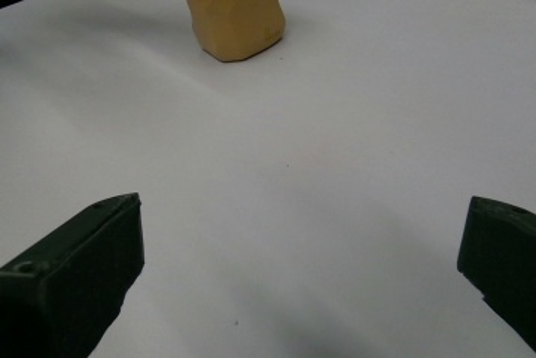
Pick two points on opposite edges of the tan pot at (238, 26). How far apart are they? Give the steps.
Physical span: about 8.0 cm
Edges: (194, 30), (283, 30)
Apparent span = 283 - 194 = 89 px
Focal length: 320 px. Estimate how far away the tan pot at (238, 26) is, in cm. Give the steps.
Distance from the camera = focal length * physical span / apparent span = 320 * 8.0 / 89 = 28.8 cm
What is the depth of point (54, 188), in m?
0.23
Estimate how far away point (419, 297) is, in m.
0.14
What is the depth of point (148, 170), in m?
0.22
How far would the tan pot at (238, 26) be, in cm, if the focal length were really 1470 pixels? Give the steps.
Distance from the camera = focal length * physical span / apparent span = 1470 * 8.0 / 89 = 132.1 cm
